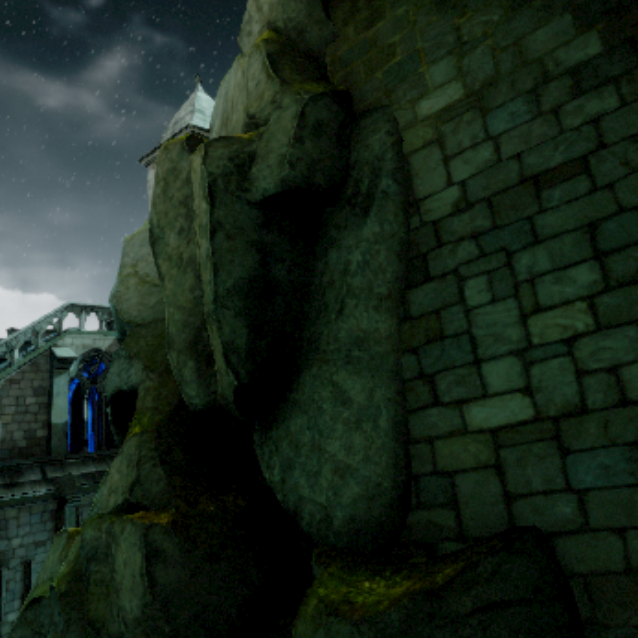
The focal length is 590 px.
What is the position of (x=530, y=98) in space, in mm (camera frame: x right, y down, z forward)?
(3001, -3133, 7680)

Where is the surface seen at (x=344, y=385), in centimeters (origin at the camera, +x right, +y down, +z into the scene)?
(45, 97, 950)

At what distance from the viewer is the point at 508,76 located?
794 centimetres

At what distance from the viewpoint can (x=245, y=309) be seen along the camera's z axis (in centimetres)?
992

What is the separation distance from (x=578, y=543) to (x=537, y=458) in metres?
1.01

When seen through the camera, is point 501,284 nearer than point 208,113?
Yes

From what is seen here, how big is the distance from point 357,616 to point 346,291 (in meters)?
4.36

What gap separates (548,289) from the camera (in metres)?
7.41

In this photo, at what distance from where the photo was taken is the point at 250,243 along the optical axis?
10.1 metres

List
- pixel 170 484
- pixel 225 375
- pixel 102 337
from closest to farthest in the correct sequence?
pixel 225 375
pixel 170 484
pixel 102 337

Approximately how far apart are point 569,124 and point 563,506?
16.0 ft

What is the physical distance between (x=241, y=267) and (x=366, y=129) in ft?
10.3

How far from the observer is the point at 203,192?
10.3 m

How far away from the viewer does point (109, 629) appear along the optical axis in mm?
11271

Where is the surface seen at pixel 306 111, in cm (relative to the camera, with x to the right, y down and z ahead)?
(-22, -360, 985)

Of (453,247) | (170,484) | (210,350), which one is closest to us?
(453,247)

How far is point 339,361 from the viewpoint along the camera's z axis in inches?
378

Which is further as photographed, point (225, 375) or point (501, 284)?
point (225, 375)

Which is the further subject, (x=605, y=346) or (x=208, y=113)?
(x=208, y=113)

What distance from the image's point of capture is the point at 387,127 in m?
9.46

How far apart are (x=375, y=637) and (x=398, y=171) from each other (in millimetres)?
6250

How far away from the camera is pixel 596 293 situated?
6966 mm

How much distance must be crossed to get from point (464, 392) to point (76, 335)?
23.9m
